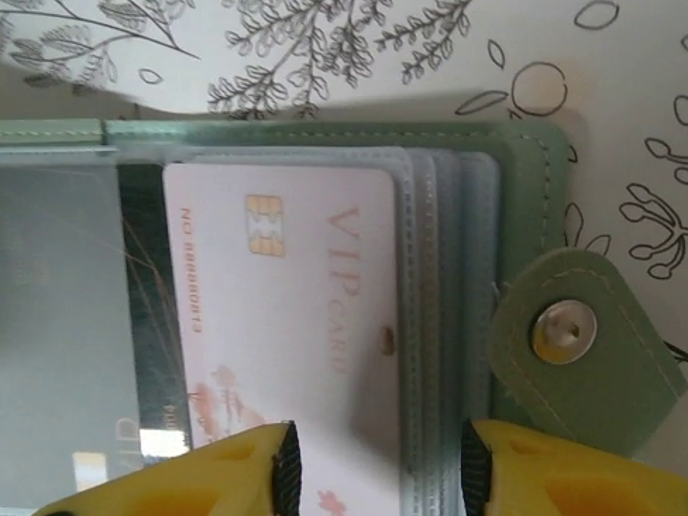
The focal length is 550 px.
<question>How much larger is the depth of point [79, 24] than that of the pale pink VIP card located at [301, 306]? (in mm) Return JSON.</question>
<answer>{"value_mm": 32}</answer>
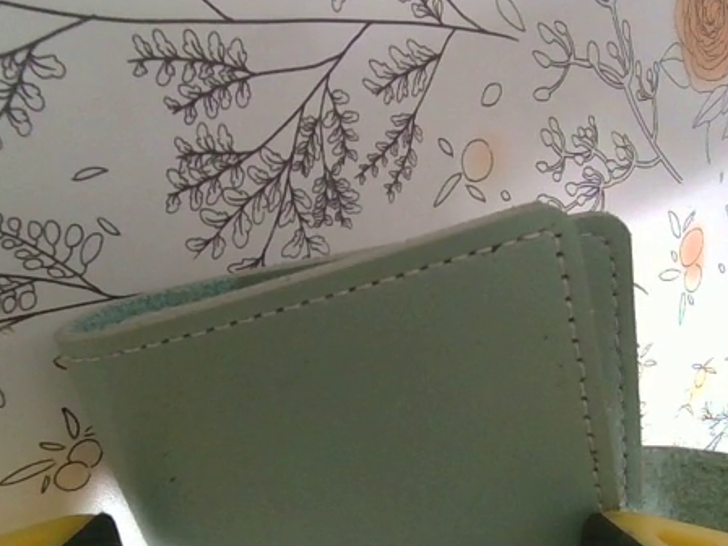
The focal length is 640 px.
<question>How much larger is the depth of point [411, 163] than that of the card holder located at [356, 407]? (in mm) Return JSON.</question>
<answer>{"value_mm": 40}</answer>
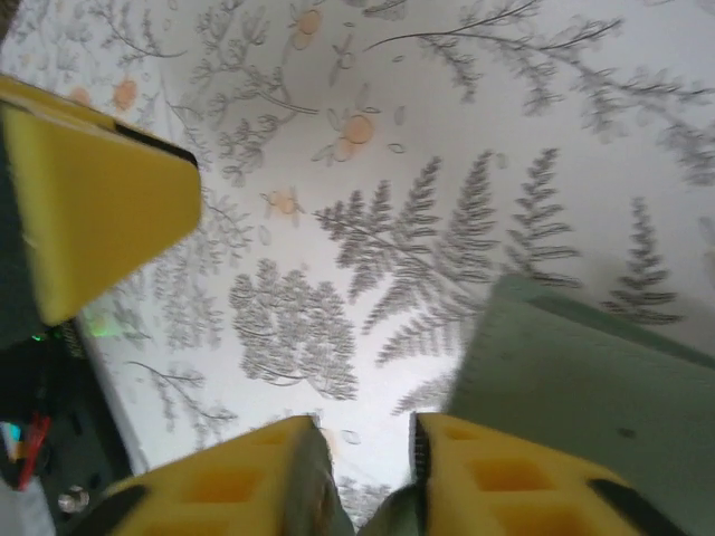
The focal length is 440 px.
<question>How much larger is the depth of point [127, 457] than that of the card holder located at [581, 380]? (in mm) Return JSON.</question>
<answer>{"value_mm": 108}</answer>
